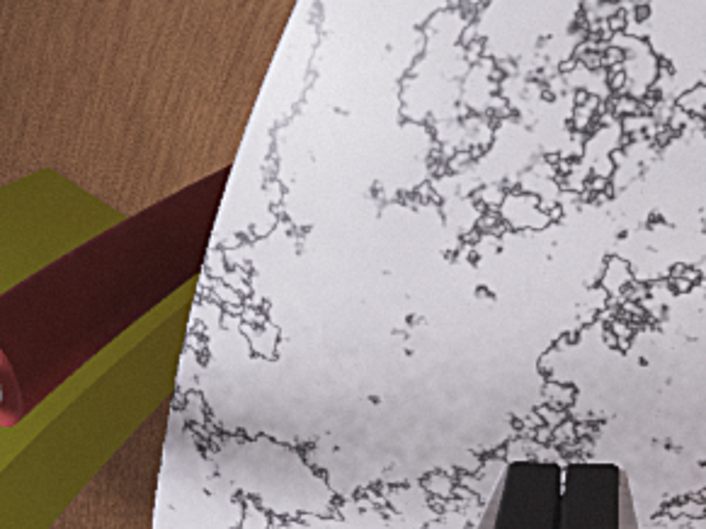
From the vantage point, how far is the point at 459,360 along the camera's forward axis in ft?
1.181

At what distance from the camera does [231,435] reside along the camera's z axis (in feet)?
1.452

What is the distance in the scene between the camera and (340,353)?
386mm

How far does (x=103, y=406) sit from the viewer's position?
1.180 metres

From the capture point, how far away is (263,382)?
16.33 inches

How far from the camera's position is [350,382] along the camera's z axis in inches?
15.40

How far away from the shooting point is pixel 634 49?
10.74 inches

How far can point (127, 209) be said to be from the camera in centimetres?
153.3

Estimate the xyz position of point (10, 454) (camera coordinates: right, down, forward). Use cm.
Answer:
(-53.0, 25.1, 92.7)

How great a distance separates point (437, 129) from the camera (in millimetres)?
320
